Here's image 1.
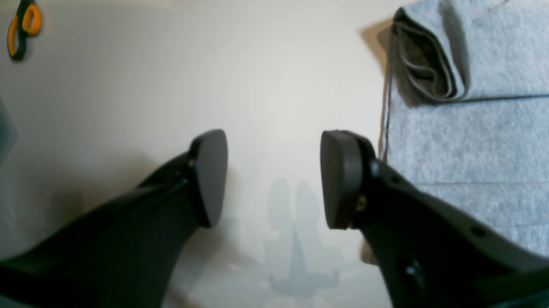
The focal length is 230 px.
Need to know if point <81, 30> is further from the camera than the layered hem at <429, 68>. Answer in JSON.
{"result": true}
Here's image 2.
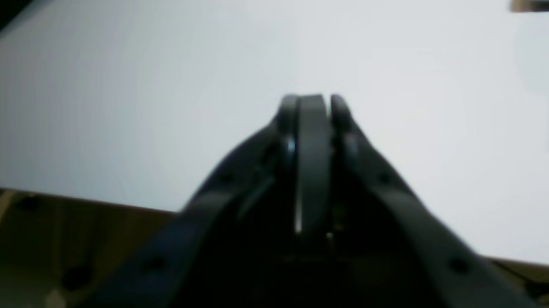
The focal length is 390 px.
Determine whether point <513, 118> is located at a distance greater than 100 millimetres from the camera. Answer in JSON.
{"result": true}
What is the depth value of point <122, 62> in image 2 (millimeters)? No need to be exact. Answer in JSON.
{"result_mm": 354}
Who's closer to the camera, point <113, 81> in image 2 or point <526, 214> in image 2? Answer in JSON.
{"result": "point <526, 214> in image 2"}
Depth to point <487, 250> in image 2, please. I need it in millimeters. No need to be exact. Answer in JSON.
{"result_mm": 164}
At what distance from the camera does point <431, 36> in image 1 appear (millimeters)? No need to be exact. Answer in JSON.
{"result_mm": 191}
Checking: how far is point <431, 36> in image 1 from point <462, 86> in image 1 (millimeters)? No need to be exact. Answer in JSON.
{"result_mm": 49}
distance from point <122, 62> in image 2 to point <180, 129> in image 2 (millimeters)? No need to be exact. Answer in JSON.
{"result_mm": 114}
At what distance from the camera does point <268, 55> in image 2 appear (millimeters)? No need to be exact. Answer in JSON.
{"result_mm": 271}
